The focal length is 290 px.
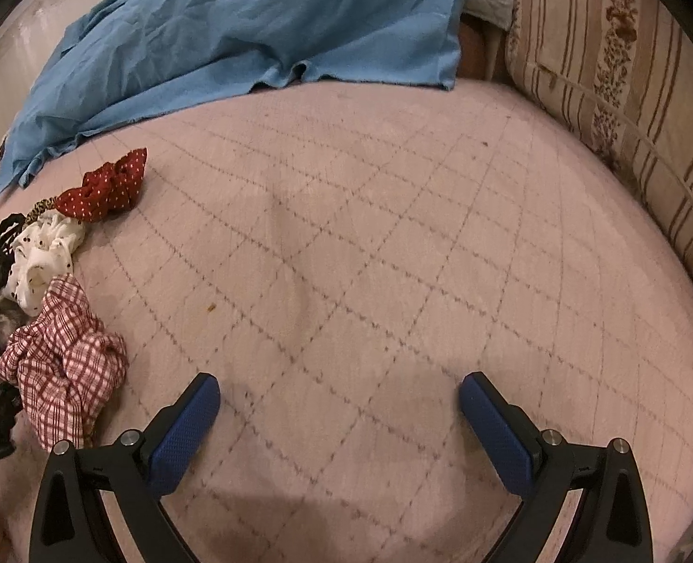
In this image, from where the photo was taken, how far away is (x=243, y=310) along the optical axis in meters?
0.128

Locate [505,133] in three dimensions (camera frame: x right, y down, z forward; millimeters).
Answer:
(174, -163, 249)

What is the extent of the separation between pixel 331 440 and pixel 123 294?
0.141 meters

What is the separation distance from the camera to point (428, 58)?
319 millimetres

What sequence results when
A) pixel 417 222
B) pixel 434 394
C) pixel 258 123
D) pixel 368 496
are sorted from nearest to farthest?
pixel 368 496 < pixel 434 394 < pixel 417 222 < pixel 258 123

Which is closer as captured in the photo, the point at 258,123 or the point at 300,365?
the point at 300,365

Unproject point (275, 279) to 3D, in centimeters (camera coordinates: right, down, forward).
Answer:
(-3.5, -0.1, 13.8)

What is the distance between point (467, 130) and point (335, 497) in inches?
11.95

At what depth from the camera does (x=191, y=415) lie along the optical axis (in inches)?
3.04

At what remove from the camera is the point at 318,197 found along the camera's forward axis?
0.569ft

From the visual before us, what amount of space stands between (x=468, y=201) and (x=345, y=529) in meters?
0.191

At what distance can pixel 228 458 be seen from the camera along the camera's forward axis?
0.089 m

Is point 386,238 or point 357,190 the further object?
point 357,190

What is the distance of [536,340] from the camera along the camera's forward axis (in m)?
0.117

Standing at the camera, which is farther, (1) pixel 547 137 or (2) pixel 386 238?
(1) pixel 547 137

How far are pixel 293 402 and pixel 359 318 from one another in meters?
0.046

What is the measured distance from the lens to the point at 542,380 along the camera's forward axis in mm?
105

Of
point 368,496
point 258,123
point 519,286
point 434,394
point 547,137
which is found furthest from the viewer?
point 547,137

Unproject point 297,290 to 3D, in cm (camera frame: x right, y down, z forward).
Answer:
(-2.3, 0.4, 13.5)

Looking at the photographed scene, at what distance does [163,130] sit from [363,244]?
0.299 metres

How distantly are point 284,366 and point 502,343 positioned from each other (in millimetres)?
98

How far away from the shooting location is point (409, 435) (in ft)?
0.315

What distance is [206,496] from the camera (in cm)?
7.8
